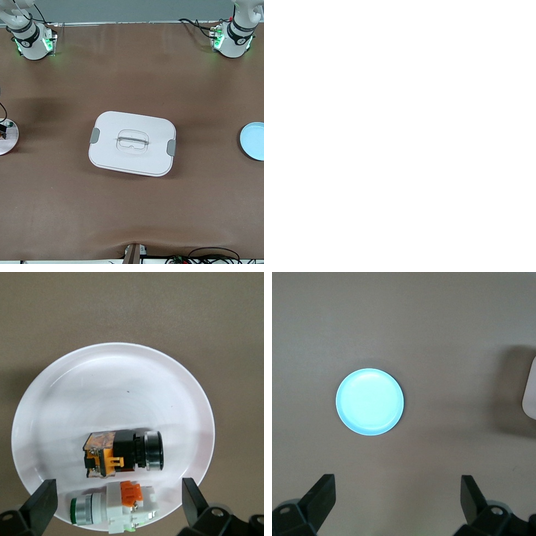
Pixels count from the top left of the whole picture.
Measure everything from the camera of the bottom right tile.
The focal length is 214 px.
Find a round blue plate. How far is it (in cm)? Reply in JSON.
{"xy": [370, 402], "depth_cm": 59.9}
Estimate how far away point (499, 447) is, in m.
0.632
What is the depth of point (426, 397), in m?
0.605
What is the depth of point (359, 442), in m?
0.617
